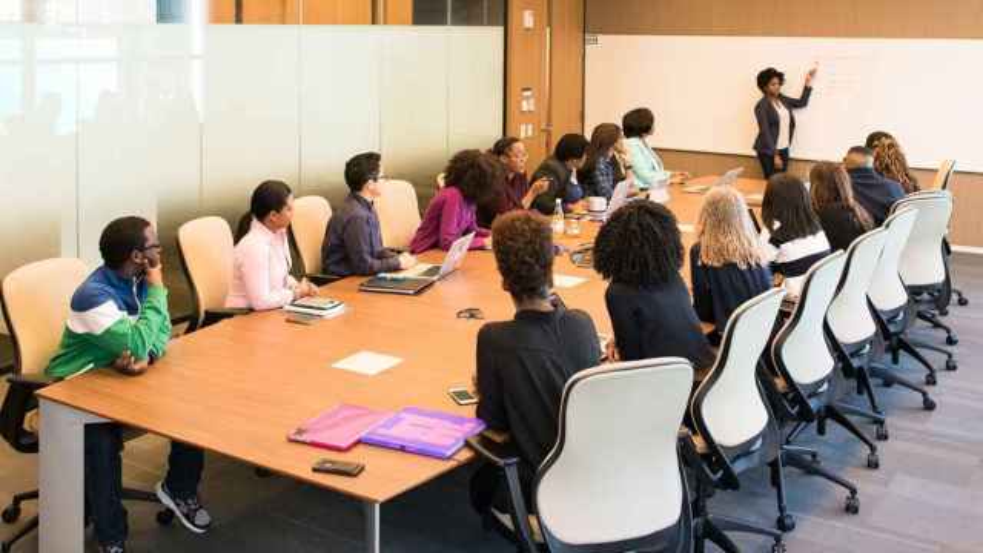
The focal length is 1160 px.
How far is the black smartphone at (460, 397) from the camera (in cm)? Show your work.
Opposite edges: (448, 396), (476, 396)
Physical span across the line of sight ≈ 9.3 cm
Span in the image = 476 - 448 = 28 px
Depth = focal length × physical span / span in the image = 1160 × 9.3 / 28 = 385.3 cm
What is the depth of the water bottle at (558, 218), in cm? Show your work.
Opposite edges: (557, 198), (559, 233)
Physical span across the line of sight ≈ 20.9 cm
Span in the image = √((559 - 557)² + (233 - 198)²) = 35 px
Depth = focal length × physical span / span in the image = 1160 × 20.9 / 35 = 692.7 cm
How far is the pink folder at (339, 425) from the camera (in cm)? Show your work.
Opposite edges: (288, 439), (391, 413)
Physical span across the line of sight ≈ 31.9 cm
Span in the image = √((391 - 288)² + (439 - 413)²) = 106 px
Depth = focal length × physical span / span in the image = 1160 × 31.9 / 106 = 349.1 cm
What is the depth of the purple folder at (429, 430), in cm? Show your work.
Opposite edges: (361, 441), (483, 425)
Physical span across the line of sight ≈ 36.6 cm
Span in the image = √((483 - 361)² + (441 - 425)²) = 123 px
Depth = focal length × physical span / span in the image = 1160 × 36.6 / 123 = 345.2 cm
